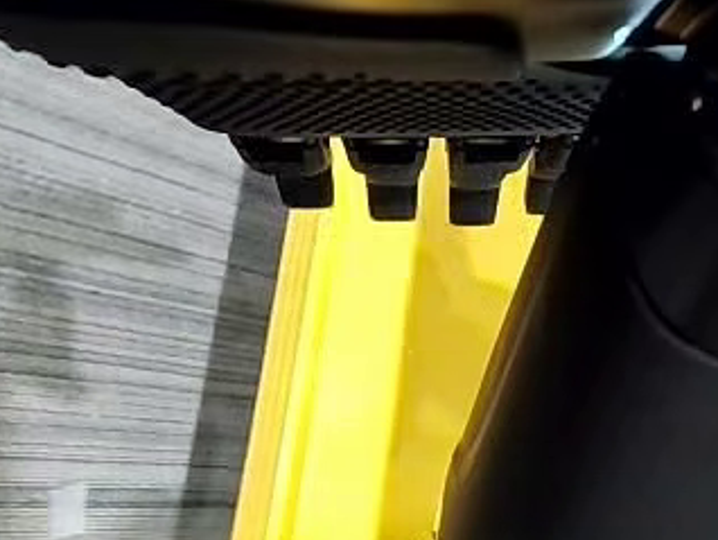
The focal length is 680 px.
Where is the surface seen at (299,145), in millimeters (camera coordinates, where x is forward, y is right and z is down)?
(139, -12, -25)

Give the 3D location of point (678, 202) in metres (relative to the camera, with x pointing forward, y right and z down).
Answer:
(0.059, 0.029, -0.006)

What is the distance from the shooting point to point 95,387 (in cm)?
61.3

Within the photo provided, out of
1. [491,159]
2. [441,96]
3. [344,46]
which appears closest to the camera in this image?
[344,46]

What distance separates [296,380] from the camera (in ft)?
1.675

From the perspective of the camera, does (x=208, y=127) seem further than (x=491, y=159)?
No

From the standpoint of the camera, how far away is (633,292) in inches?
2.51

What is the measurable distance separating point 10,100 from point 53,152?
0.049 meters

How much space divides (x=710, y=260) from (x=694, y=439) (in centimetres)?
2.0

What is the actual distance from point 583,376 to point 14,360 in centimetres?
59.1

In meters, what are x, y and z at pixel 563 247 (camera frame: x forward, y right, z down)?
(0.074, 0.023, -0.003)

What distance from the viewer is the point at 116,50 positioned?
65mm

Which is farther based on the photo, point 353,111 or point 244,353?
point 244,353

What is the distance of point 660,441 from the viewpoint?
0.068m

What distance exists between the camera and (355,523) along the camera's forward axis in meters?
0.525

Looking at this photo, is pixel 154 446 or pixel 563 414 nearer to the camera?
pixel 563 414

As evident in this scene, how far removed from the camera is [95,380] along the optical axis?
61.4 centimetres

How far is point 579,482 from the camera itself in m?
0.076

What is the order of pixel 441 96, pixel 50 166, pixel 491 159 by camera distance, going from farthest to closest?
1. pixel 50 166
2. pixel 491 159
3. pixel 441 96

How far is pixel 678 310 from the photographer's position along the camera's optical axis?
2.40 inches

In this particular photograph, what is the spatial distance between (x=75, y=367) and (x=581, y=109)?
0.591 meters

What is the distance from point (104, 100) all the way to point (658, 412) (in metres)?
0.634

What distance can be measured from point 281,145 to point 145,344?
54.1cm
